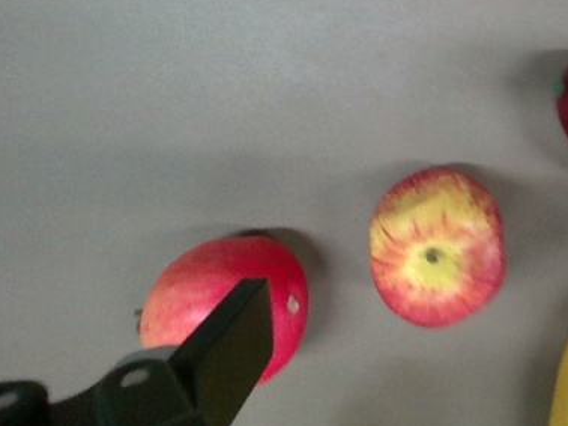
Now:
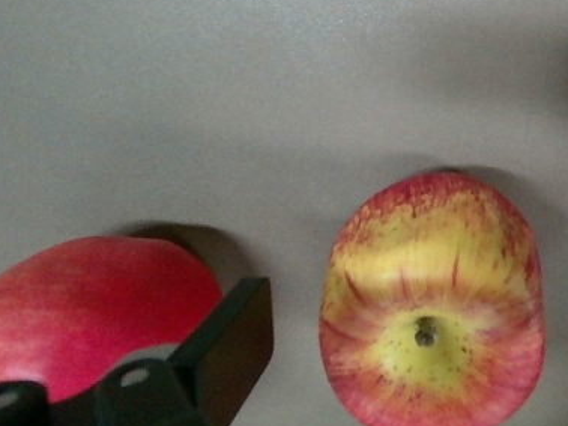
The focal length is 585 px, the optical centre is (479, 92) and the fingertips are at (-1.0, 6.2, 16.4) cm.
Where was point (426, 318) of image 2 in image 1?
[431, 248]
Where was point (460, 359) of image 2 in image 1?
[454, 268]
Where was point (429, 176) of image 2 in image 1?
[424, 172]
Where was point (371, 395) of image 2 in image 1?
[406, 297]
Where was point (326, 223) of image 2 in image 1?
[362, 214]
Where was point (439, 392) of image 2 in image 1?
[444, 289]
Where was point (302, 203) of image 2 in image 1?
[345, 204]
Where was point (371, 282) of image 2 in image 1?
[397, 229]
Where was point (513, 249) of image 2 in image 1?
[477, 202]
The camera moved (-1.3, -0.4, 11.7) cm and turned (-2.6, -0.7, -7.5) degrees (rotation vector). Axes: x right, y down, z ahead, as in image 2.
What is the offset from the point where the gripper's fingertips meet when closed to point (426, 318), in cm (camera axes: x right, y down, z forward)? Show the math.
Same point in image 1: (431, 248)
Lens distortion: small
With the camera's turn undone = (431, 248) rotated by (2.6, 0.7, 7.5) degrees = (421, 213)
Parallax in y = 213 - 318 = -105 px
Pixels from centre = 213 - 92 = 121 px
Depth = (focal length * move down - pixels from centre * move ahead) / parallax = (585 * (-0.4) - 121 * 11.7) / (-105) = (-234 - 1415.7) / (-105) = -1649.7 / (-105) = 15.7 cm
Right of the camera = (x - centre x) * depth / focal length = (426 - 479) * 15.7 / 585 = -1.4 cm
Down from the camera = (y - centre y) * depth / focal length = (318 - 92) * 15.7 / 585 = 6.1 cm
From the fingertips = (right, down, depth) - fingertips = (-1.4, 6.1, 15.7) - (-1.0, 6.2, 16.4) = (-0.4, -0.1, -0.7) cm
Would closing now pinch that exact spot? yes
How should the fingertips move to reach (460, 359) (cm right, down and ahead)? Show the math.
Same point in image 1: (454, 268)
Lens distortion: small
With the camera's turn undone = (454, 268) rotated by (2.6, 0.7, 7.5) degrees = (441, 235)
Parallax in y = 235 - 359 = -124 px
Pixels from centre = 235 - 92 = 143 px
Depth = (focal length * move down - pixels from centre * move ahead) / parallax = (585 * (-0.4) - 143 * 11.7) / (-124) = (-234 - 1673.1) / (-124) = -1907.1 / (-124) = 15.4 cm
Right of the camera = (x - centre x) * depth / focal length = (460 - 479) * 15.4 / 585 = -0.5 cm
Down from the camera = (y - centre y) * depth / focal length = (359 - 92) * 15.4 / 585 = 7.0 cm
From the fingertips = (right, down, depth) - fingertips = (-0.5, 7.0, 15.4) - (-1.0, 6.2, 16.4) = (0.5, 0.8, -1.0) cm
Would closing now pinch that exact spot? yes
